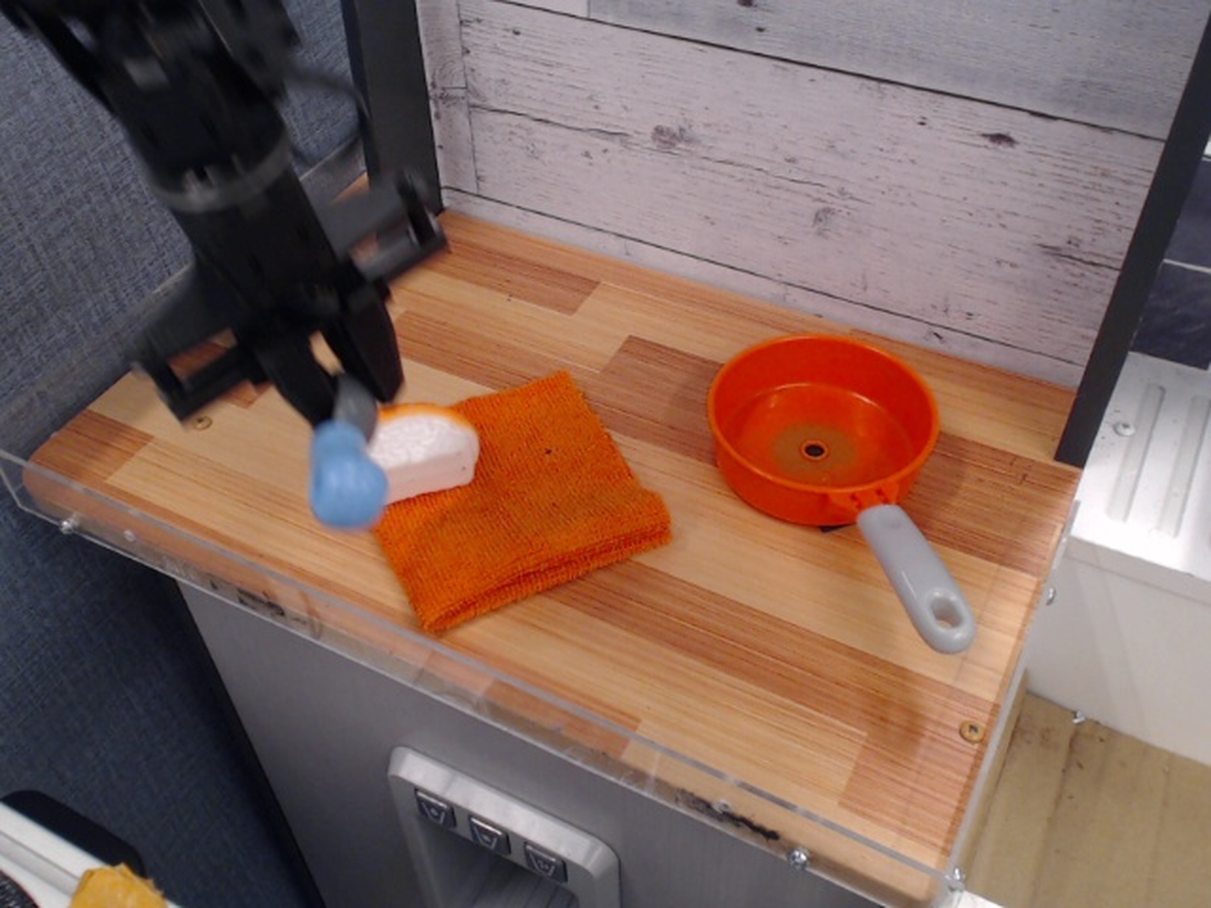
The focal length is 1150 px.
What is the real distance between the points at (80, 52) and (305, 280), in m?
0.086
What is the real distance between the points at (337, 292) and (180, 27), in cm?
9.6
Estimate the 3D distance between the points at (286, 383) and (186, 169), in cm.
7.6
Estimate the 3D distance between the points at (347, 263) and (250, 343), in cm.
3.9
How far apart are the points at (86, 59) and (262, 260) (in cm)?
6.8
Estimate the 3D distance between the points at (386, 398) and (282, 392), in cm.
4.3
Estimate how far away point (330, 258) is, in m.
0.345
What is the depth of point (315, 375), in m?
0.364
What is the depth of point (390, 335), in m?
0.375
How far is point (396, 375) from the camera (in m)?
0.389
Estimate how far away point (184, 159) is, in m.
0.302
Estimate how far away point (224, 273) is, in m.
0.346
